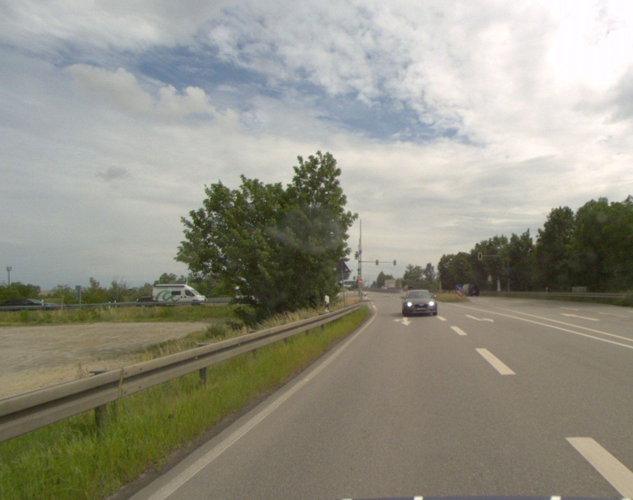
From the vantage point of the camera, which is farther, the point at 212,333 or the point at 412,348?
the point at 212,333

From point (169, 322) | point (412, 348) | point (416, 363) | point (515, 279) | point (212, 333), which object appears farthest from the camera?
point (515, 279)

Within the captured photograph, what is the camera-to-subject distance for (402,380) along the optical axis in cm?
706

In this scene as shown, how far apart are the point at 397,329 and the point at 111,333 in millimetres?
24172

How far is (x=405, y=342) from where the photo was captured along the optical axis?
39.8ft

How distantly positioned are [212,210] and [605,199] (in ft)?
88.7

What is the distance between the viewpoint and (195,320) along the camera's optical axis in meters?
42.7

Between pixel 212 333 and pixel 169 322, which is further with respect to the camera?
pixel 169 322

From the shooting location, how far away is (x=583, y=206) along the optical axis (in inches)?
1192

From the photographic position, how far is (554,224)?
3935 cm

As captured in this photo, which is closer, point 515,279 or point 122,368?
point 122,368

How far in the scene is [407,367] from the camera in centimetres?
812

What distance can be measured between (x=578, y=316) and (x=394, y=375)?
14864mm

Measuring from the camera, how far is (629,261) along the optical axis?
24.0m

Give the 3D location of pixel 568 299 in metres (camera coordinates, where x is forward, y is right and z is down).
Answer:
(31.34, 21.97, 4.10)

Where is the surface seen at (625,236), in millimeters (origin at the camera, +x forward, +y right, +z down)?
(24267, 21289, -1187)

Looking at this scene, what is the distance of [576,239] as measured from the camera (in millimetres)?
32471

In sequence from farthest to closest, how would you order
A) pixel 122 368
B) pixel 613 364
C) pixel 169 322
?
pixel 169 322, pixel 122 368, pixel 613 364

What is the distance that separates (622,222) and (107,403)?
99.8 ft

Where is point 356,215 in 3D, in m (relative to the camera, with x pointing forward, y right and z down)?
(21.58, 2.21, -1.77)

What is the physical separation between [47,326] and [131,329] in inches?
397

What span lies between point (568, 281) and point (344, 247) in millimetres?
26344

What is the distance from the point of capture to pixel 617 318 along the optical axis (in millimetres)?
14990
